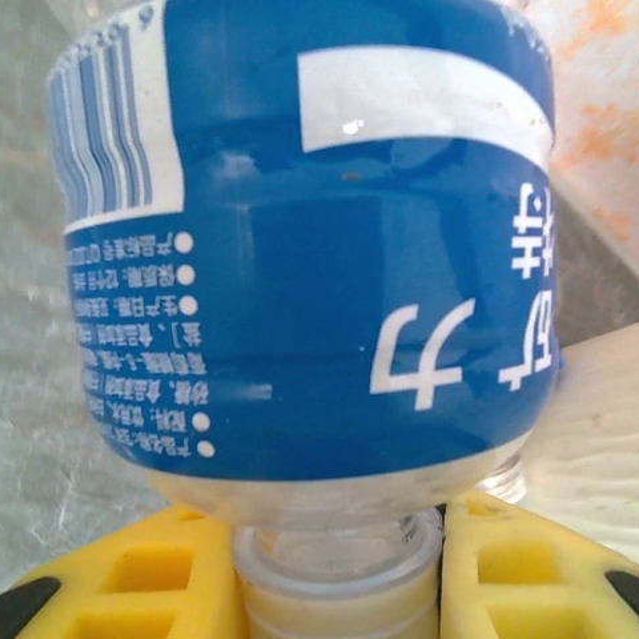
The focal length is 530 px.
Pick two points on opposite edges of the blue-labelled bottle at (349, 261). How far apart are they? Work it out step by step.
Physical size ~ 6.8 cm
Edge pixels: (69, 267), (554, 257)
Apparent size = sqrt((554 - 69)**2 + (267 - 257)**2) = 485 px
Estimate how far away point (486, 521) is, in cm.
7.4
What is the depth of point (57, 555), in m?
0.211
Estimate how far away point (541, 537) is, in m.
0.071
